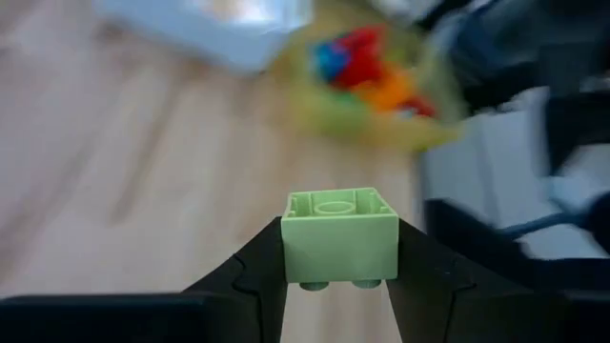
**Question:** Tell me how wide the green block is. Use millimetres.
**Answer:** 32mm.

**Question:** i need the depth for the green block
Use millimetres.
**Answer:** 83mm.

